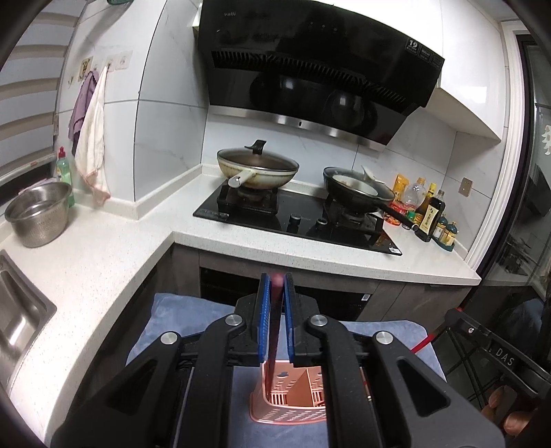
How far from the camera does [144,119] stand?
1.524 ft

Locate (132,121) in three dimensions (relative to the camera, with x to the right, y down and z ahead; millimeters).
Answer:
(-388, -276, 428)

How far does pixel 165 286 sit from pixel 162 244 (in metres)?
0.164

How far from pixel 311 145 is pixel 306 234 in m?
0.531

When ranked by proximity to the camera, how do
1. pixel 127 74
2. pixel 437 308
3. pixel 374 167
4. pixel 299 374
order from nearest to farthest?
pixel 299 374 < pixel 127 74 < pixel 437 308 < pixel 374 167

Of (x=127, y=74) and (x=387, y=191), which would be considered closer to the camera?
(x=127, y=74)

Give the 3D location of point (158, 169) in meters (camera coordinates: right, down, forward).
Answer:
(-0.406, -0.187, 0.638)

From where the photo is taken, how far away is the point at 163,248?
0.504 metres

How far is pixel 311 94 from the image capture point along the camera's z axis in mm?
765

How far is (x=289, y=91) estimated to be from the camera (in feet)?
2.511

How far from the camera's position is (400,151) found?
3.205 ft

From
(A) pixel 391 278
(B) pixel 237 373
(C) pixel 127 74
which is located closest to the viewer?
(B) pixel 237 373

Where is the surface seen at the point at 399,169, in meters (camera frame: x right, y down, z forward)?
(0.700, -0.308, 1.022)

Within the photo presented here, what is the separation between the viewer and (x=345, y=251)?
25.44 inches

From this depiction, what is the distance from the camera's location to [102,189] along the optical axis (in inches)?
18.82

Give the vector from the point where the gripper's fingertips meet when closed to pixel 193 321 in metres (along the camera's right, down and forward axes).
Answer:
(-0.170, 0.166, 0.247)

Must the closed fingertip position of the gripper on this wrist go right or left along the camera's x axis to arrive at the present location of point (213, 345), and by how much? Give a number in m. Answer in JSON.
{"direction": "left", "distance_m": 0.021}

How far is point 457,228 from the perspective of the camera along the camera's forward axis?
865mm

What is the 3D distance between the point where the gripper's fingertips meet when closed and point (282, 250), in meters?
0.458

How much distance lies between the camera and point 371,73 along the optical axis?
0.547m

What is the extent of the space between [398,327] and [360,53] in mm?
848

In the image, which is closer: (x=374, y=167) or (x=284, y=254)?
(x=284, y=254)

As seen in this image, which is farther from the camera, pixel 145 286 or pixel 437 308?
pixel 437 308

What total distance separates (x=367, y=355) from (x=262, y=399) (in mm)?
190

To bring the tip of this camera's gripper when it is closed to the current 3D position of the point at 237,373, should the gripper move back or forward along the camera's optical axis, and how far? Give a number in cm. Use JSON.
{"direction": "forward", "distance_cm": 17.2}

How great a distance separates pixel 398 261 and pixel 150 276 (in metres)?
0.775

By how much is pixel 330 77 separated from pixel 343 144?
0.391 meters
